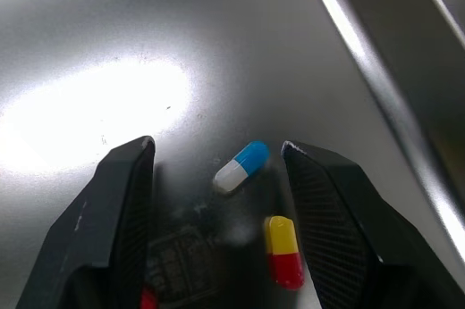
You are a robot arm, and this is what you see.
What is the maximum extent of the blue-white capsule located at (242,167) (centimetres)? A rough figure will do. 2 centimetres.
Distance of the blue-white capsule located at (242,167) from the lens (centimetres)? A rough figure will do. Looks like 11 centimetres.
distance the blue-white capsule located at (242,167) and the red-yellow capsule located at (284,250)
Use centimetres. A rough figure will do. About 3 centimetres.
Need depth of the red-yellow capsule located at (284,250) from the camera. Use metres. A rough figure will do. About 0.10 metres from the camera.
